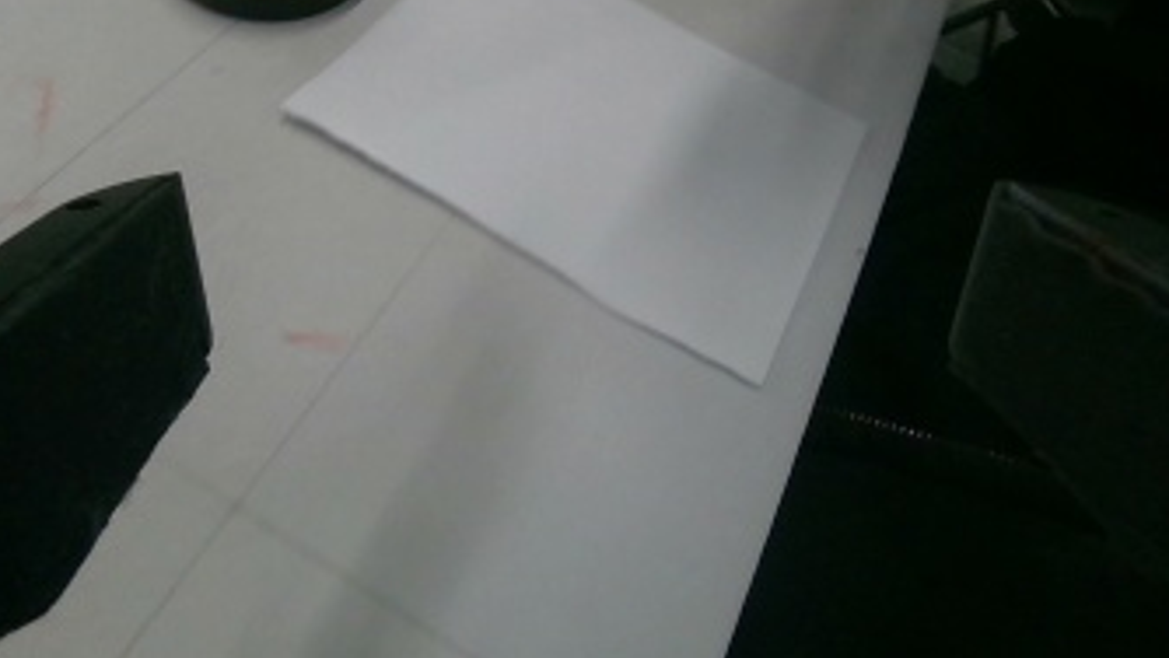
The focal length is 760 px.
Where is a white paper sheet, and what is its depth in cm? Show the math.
Pixel: (607, 141)
Edge pixels: (383, 22), (810, 256)
Size in the image = √((810 − 383)² + (256 − 22)²) = 487 px
True size ≈ 14.9 cm
Depth = focal length × true size / size in the image = 760 × 14.9 / 487 = 23.3 cm
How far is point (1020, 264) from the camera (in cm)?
7.2
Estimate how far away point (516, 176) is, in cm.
21.9
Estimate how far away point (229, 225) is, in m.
0.196
